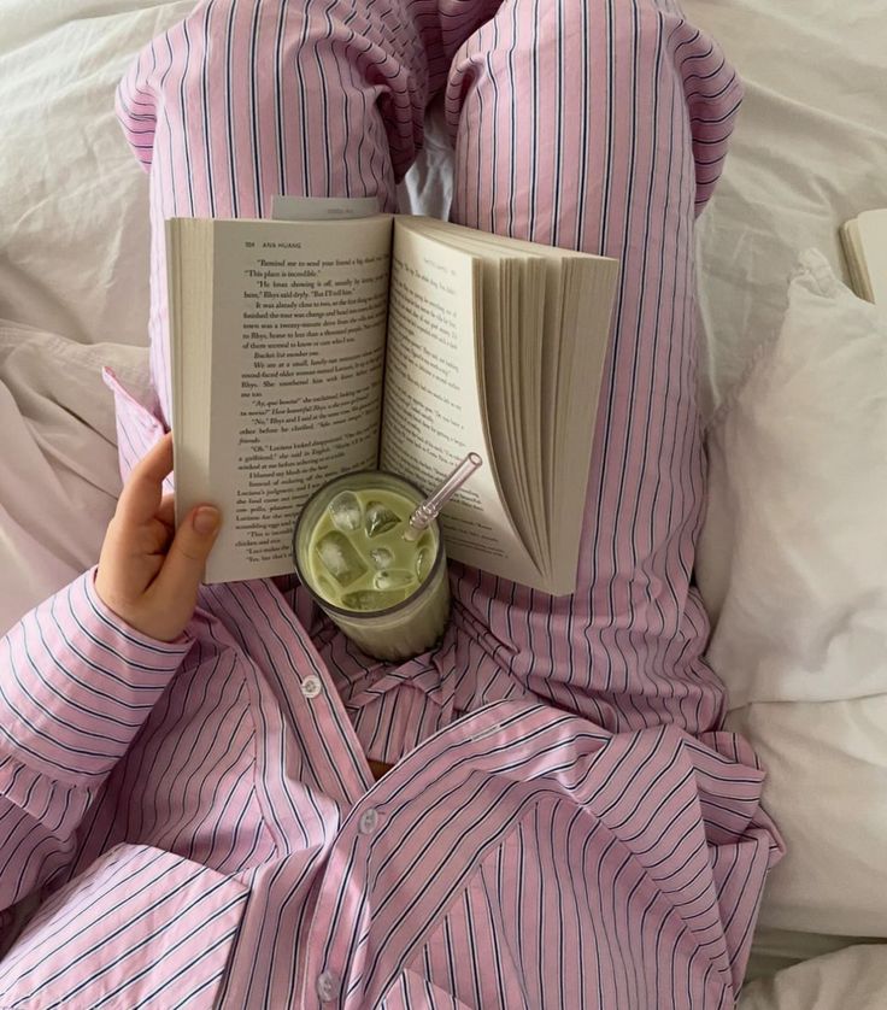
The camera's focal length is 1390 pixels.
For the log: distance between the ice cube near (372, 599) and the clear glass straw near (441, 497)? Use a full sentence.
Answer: The direct distance between the ice cube near (372, 599) and the clear glass straw near (441, 497) works out to 2.5 inches.
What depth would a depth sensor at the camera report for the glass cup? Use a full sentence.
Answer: The distance from the camera to the glass cup is 27.9 inches.
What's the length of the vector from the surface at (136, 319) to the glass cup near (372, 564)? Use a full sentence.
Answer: The segment joining the surface at (136, 319) and the glass cup near (372, 564) has a length of 13.7 inches.
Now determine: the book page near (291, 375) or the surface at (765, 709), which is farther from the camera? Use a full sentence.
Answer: Comparing the book page near (291, 375) with the surface at (765, 709), the object at greater depth is the surface at (765, 709).
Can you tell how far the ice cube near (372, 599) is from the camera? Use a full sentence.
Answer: Looking through the camera, the ice cube near (372, 599) is about 27.8 inches away.
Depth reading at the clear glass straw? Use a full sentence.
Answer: The clear glass straw appears at a camera distance of 27.2 inches.
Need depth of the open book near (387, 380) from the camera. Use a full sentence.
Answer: From where the picture was taken, the open book near (387, 380) is about 30.0 inches away.
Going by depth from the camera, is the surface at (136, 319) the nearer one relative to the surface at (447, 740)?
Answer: nope
